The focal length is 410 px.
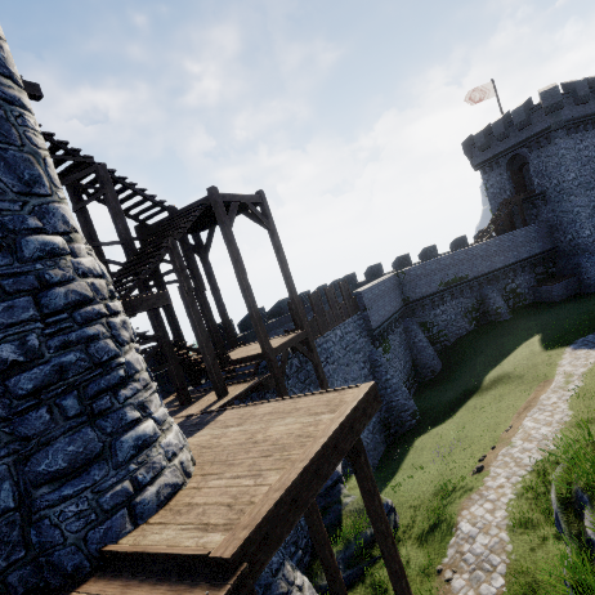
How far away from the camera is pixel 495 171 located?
40.8m

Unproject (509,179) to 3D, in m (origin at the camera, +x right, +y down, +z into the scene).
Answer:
(20.83, -11.46, 39.49)

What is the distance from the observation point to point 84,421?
20.5ft

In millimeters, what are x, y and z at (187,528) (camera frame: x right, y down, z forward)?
(-1422, 3031, 5377)

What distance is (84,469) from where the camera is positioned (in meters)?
6.08

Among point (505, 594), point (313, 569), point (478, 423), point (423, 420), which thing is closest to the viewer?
point (505, 594)

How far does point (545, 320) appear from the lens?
29.5 meters

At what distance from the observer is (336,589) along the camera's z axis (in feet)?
30.7

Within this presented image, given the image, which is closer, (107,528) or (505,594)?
(107,528)

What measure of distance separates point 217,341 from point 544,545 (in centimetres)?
1183

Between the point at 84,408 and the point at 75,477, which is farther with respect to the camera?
the point at 84,408

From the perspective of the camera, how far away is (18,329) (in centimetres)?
591

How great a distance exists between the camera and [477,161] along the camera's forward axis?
138ft

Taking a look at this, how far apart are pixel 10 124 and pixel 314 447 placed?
272 inches

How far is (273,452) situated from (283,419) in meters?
1.59

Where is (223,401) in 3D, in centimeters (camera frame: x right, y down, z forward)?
(-218, 314, 1242)

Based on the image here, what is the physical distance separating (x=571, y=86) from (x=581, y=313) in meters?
19.3

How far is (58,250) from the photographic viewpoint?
6.73 meters

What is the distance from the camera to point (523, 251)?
35544mm

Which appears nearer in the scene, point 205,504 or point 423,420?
point 205,504

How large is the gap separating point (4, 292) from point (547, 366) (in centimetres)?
2398

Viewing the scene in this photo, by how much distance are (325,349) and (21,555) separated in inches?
634

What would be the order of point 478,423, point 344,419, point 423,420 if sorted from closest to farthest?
point 344,419 → point 478,423 → point 423,420
